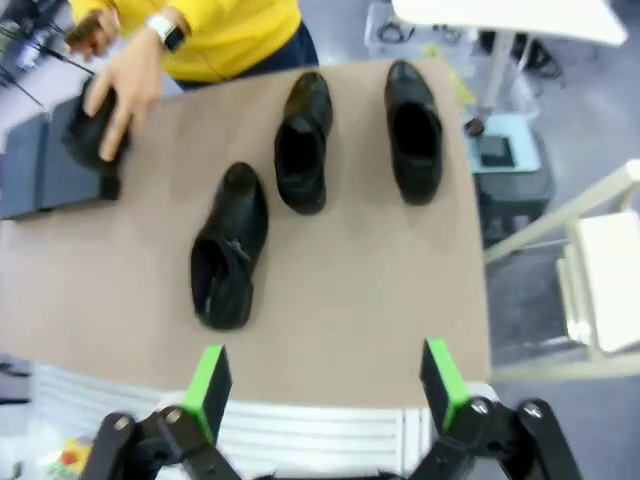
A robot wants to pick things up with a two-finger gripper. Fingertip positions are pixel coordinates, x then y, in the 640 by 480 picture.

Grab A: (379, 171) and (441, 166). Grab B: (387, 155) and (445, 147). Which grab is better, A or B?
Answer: B

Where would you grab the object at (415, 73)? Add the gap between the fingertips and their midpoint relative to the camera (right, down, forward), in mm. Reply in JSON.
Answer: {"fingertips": [[386, 131], [445, 134]], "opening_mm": 87, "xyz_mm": [142, -167, 503]}

